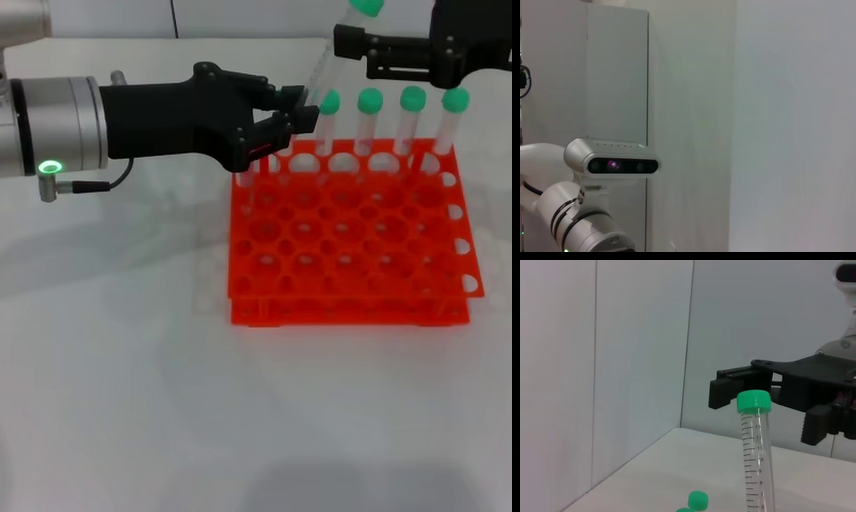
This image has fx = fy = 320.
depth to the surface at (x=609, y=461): 0.579 m
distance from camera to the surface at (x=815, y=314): 0.717 m
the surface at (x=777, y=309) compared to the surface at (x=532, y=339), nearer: the surface at (x=532, y=339)
